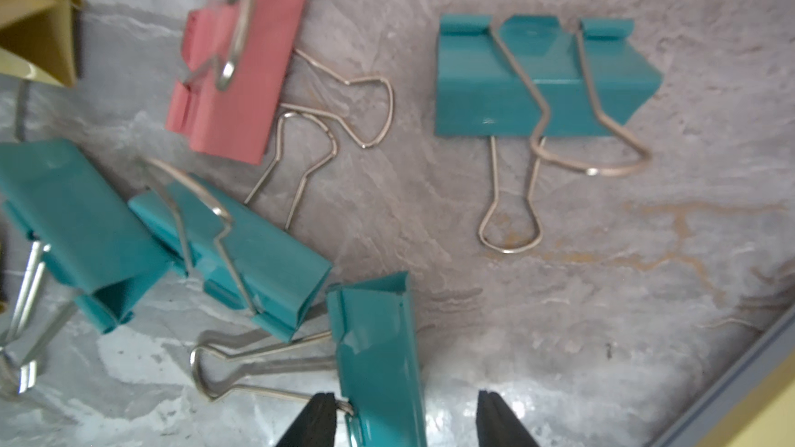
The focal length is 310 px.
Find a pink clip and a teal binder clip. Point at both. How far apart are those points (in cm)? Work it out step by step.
Pink clip: at (224, 116), depth ≈ 7.9 cm
Teal binder clip: at (263, 274), depth ≈ 8.2 cm
Offset in the image plane ≈ 3.9 cm
Depth offset = 8.2 - 7.9 = 0.3 cm
Distance = sqrt(offset in the image plane^2 + depth offset^2) = sqrt(3.9^2 + 0.3^2) = 3.9 cm
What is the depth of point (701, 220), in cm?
9.5
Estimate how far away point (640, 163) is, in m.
0.093
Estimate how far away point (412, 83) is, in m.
0.092
